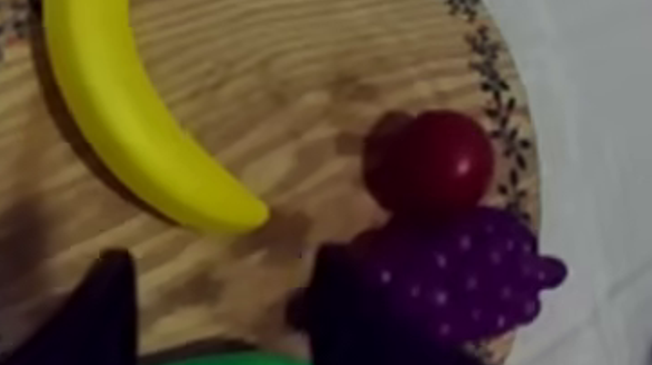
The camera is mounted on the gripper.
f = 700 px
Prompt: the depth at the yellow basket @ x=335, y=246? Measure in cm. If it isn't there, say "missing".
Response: missing

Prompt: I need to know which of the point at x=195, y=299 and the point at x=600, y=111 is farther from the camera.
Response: the point at x=600, y=111

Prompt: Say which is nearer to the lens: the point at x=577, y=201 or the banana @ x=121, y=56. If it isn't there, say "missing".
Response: the banana @ x=121, y=56

